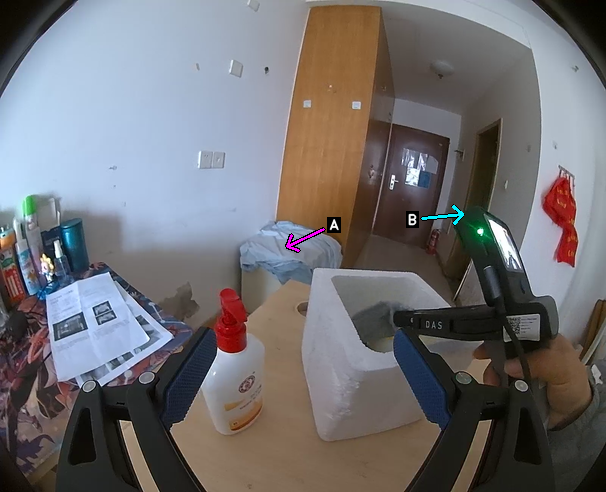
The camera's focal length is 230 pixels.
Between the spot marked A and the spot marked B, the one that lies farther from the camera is the spot marked A.
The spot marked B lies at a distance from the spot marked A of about 1.34 meters.
